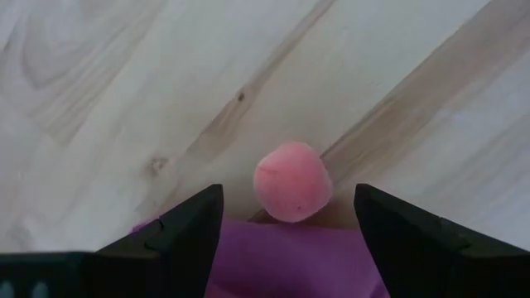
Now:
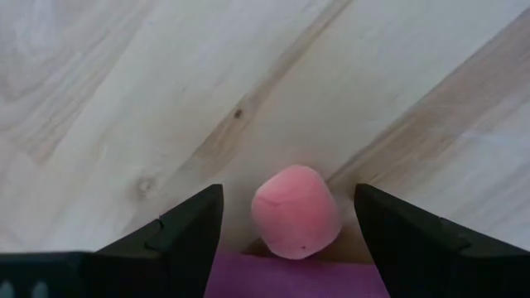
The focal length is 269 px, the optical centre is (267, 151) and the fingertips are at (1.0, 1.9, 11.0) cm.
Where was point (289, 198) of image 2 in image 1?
[288, 170]
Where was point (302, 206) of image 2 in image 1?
[299, 178]
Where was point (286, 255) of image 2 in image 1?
[285, 218]
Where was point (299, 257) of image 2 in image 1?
[296, 219]
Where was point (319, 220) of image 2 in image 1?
[313, 186]
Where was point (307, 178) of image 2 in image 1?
[303, 153]
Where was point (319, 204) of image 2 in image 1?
[314, 175]
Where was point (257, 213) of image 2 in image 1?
[258, 183]
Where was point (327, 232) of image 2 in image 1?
[320, 198]
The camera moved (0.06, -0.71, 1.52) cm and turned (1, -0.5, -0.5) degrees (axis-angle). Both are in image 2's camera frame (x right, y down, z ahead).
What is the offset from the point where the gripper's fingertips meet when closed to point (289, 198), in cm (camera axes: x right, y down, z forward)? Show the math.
Match in image 1: (288, 170)
Lens distortion: small
Corrected for the turn = (288, 170) rotated by (-1, 0.5, 0.5) degrees = (290, 175)
Shift in y = 175 − 198 = -23 px
Pixels from centre = 175 − 151 = 24 px
Depth = (focal length × move down − pixels from centre × move ahead) ÷ shift = (269 × (-0.71) − 24 × 1.52) ÷ (-23) = (-190.99 − 36.48) ÷ (-23) = -227.47 ÷ (-23) = 9.9 cm
Right of the camera = (x − centre x) × depth ÷ focal length = (289 − 267) × 9.9 ÷ 269 = 0.8 cm
Down from the camera = (y − centre y) × depth ÷ focal length = (198 − 151) × 9.9 ÷ 269 = 1.7 cm
Offset = (right, down, depth) − fingertips = (0.8, 1.7, 9.9) − (1.0, 1.9, 11.0) = (-0.2, -0.2, -1.1) cm
Is that point where the fingertips would close? yes
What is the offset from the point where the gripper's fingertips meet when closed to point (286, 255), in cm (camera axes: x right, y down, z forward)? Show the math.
Match in image 1: (285, 218)
Lens distortion: small
Corrected for the turn = (285, 218) rotated by (-1, 0.5, 0.5) degrees = (287, 223)
Shift in y = 223 − 255 = -32 px
Pixels from centre = 223 − 151 = 72 px
Depth = (focal length × move down − pixels from centre × move ahead) ÷ shift = (269 × (-0.71) − 72 × 1.52) ÷ (-32) = (-190.99 − 109.44) ÷ (-32) = -300.43 ÷ (-32) = 9.4 cm
Right of the camera = (x − centre x) × depth ÷ focal length = (286 − 267) × 9.4 ÷ 269 = 0.7 cm
Down from the camera = (y − centre y) × depth ÷ focal length = (255 − 151) × 9.4 ÷ 269 = 3.6 cm
Offset = (right, down, depth) − fingertips = (0.7, 3.6, 9.4) − (1.0, 1.9, 11.0) = (-0.3, 1.7, -1.6) cm
Is that point where the fingertips would close? maybe
